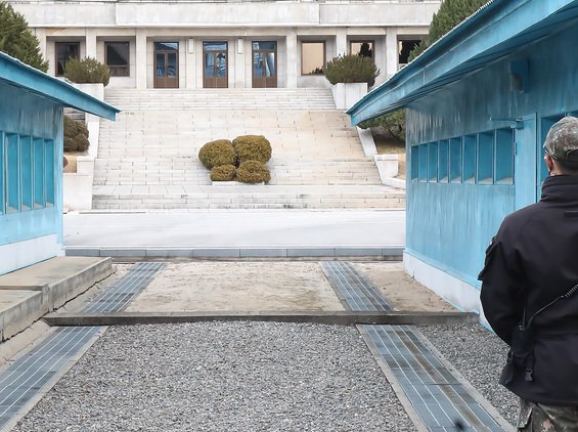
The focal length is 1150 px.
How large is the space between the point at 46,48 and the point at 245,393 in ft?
159

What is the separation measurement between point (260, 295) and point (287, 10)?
39810 mm

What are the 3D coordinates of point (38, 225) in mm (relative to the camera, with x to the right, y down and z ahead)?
(-4539, 176, 20515)

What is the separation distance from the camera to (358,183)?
1600 inches

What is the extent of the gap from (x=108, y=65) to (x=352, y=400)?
49.0 metres

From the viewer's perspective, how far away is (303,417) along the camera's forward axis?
9130 millimetres

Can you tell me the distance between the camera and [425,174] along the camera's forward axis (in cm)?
1970

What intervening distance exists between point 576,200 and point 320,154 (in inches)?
1569

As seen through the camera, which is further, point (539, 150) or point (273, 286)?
point (273, 286)

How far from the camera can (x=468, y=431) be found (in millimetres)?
8659

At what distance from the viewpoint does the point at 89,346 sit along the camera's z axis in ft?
41.8

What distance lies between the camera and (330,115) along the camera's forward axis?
4898 centimetres

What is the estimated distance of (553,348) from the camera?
424cm

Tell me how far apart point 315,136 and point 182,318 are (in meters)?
31.9

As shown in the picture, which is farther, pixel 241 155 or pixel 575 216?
pixel 241 155

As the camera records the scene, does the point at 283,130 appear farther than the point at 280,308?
Yes

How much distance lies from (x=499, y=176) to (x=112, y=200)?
2613cm

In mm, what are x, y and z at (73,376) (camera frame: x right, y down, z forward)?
(-2070, 1538, 10904)

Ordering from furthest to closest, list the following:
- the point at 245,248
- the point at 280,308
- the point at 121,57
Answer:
1. the point at 121,57
2. the point at 245,248
3. the point at 280,308

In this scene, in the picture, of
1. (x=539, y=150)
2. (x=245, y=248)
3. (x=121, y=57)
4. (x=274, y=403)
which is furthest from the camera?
(x=121, y=57)

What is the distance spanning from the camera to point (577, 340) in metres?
4.22

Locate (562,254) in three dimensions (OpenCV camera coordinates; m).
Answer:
(0.97, 0.14, 4.22)

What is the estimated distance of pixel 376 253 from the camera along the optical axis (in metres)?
23.7
